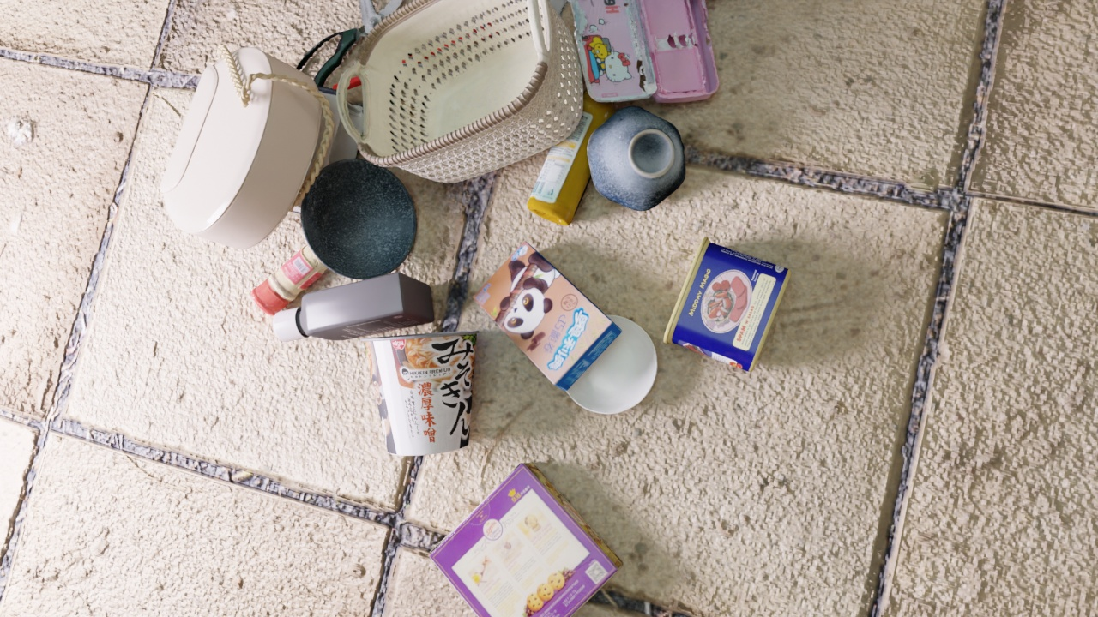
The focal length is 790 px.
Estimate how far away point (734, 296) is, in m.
0.768
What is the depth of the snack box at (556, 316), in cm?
83.4
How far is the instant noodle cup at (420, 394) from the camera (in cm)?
83.7
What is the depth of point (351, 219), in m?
0.875
